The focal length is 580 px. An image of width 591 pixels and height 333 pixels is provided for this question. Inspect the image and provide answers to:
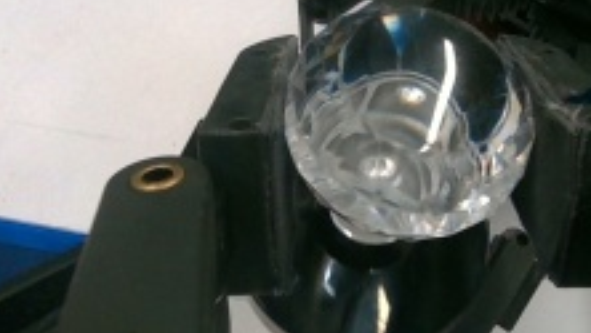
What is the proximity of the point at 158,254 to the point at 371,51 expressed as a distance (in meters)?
0.05

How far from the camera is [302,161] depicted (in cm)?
9.0

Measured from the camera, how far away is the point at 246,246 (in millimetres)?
87

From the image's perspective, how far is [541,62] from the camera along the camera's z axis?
97 mm

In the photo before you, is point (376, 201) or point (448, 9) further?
point (448, 9)

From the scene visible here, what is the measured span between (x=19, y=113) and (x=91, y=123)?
1.32 inches

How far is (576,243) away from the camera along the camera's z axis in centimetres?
8.2

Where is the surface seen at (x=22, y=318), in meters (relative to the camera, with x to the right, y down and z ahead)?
(-0.032, 0.018, 0.075)

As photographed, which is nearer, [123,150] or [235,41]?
[123,150]

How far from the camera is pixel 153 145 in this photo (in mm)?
265

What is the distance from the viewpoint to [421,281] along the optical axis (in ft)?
0.37

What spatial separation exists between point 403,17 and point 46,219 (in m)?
0.19

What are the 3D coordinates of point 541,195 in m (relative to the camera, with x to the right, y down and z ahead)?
(0.039, 0.005, 0.088)

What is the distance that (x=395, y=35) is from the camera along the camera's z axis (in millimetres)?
98

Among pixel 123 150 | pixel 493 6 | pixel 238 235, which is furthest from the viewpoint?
pixel 123 150

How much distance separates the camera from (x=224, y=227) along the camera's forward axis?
0.08 metres

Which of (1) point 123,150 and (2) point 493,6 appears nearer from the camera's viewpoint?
(2) point 493,6

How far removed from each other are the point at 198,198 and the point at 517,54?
62 mm

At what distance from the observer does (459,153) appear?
0.294 ft

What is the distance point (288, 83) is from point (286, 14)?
238mm

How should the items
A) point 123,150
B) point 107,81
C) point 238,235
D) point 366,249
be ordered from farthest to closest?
point 107,81 > point 123,150 > point 366,249 > point 238,235

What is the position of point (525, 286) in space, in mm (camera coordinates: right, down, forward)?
(54, 28, 132)

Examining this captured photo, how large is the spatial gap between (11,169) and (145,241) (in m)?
0.21
